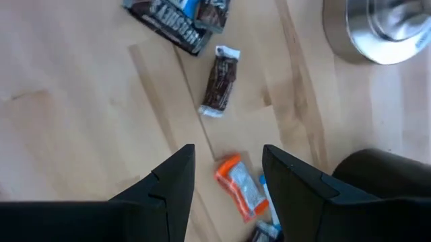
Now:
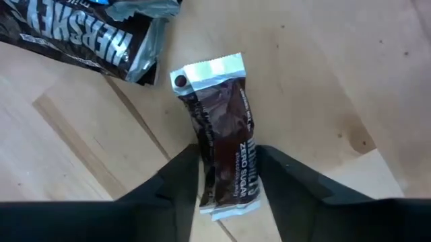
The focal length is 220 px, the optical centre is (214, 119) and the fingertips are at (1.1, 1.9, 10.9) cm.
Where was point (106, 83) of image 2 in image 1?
[173, 49]
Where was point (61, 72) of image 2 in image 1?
[151, 36]
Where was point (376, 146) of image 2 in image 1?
[272, 104]
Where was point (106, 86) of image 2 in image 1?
[172, 50]
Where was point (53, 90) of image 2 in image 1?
[142, 44]
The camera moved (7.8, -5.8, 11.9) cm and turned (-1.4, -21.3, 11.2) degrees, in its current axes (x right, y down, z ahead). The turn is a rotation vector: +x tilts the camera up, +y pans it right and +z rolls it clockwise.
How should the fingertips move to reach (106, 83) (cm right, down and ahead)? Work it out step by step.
Match in image 1: (173, 49)
Lens distortion: small
With the camera's turn undone = (173, 49) rotated by (1.4, 21.3, -11.2) degrees = (242, 45)
Disparity in x = 242 - 106 = 136 px
Pixels from centre = 242 - 214 = 28 px
Depth = (focal length * move right - pixels from centre * move ahead) / disparity = (220 * 7.8 - 28 * 11.9) / 136 = (1716 - 333.2) / 136 = 1382.8 / 136 = 10.2 cm
Right of the camera = (x - centre x) * depth / focal length = (106 - 214) * 10.2 / 220 = -5.0 cm
Down from the camera = (y - centre y) * depth / focal length = (83 - 119) * 10.2 / 220 = -1.7 cm
From the fingertips = (right, down, depth) - fingertips = (-5.0, -1.7, 10.2) - (1.1, 1.9, 10.9) = (-6.1, -3.6, -0.7) cm
Is that point where the fingertips would close? no
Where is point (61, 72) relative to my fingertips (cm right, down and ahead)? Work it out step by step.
Match in image 1: (151, 36)
Lens distortion: small
With the camera's turn undone = (151, 36) rotated by (1.4, 21.3, -11.2) degrees = (219, 39)
Disparity in x = 219 - 61 = 158 px
Pixels from centre = 219 - 214 = 5 px
Depth = (focal length * move right - pixels from centre * move ahead) / disparity = (220 * 7.8 - 5 * 11.9) / 158 = (1716 - 59.5) / 158 = 1656.5 / 158 = 10.5 cm
Right of the camera = (x - centre x) * depth / focal length = (61 - 214) * 10.5 / 220 = -7.3 cm
Down from the camera = (y - centre y) * depth / focal length = (72 - 119) * 10.5 / 220 = -2.2 cm
From the fingertips = (right, down, depth) - fingertips = (-7.3, -2.2, 10.5) - (1.1, 1.9, 10.9) = (-8.4, -4.1, -0.4) cm
Is that point where the fingertips would close? no
